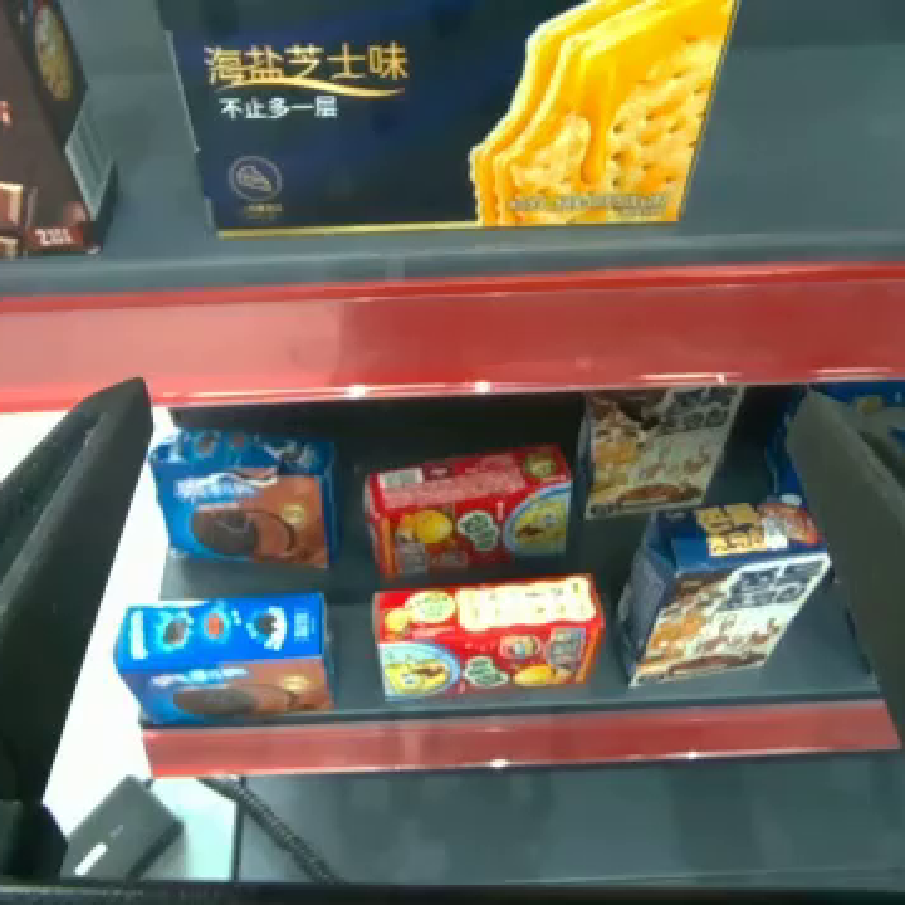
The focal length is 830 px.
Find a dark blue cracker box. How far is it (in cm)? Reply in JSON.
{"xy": [217, 657], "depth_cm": 50.9}
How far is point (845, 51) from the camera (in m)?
0.363
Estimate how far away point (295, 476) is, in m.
0.573
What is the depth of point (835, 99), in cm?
33.3
